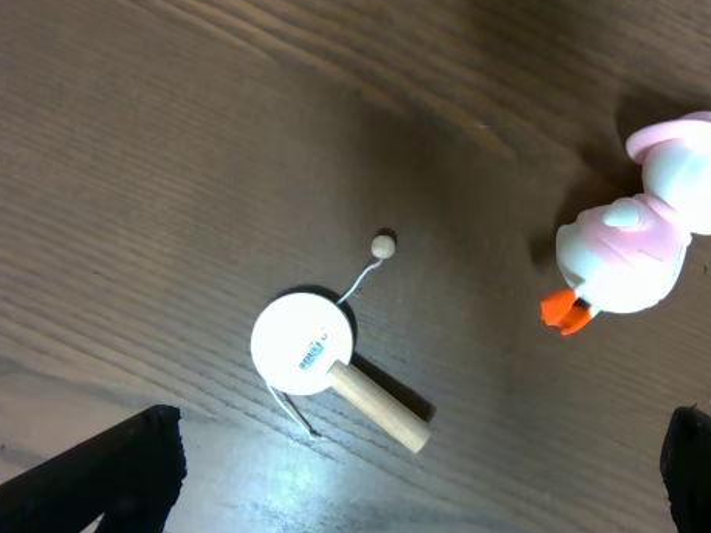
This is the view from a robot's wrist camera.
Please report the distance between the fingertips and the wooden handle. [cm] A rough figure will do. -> 16 centimetres
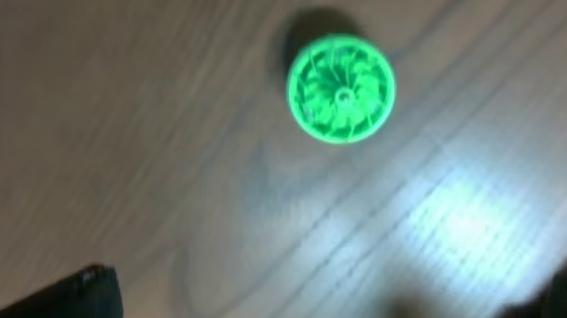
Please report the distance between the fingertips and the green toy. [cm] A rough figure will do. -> 13 centimetres
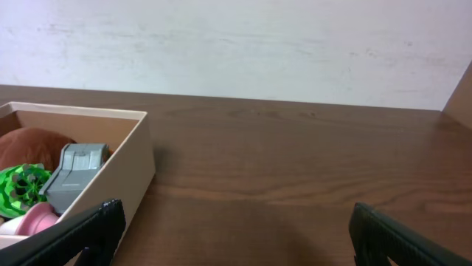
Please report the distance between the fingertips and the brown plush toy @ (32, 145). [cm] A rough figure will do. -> 29 centimetres
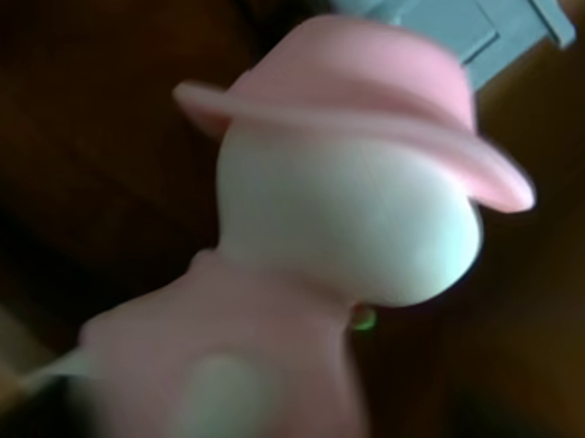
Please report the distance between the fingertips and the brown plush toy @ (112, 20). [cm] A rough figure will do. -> 8 centimetres
